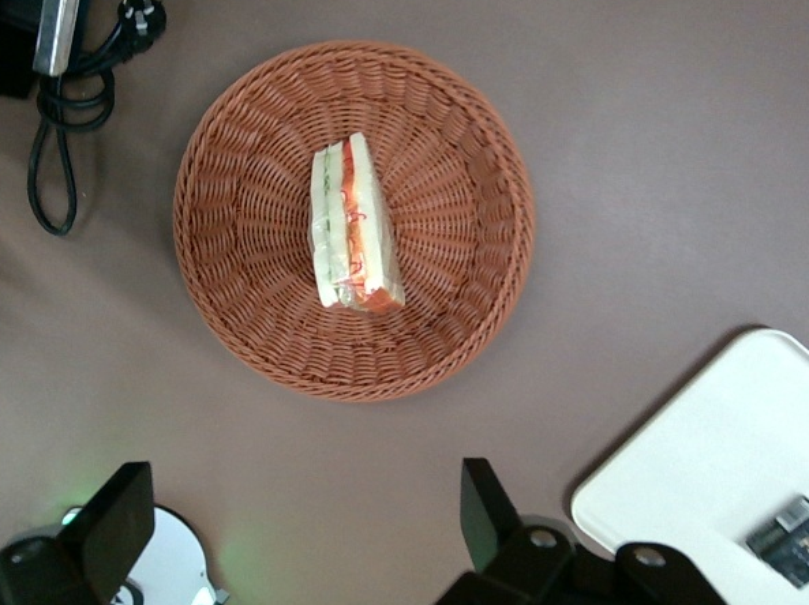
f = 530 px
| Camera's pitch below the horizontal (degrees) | 74° |
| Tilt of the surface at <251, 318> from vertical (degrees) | 31° |
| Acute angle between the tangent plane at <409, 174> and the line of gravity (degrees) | 78° |
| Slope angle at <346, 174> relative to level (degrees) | 49° |
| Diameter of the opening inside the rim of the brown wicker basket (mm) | 272 mm |
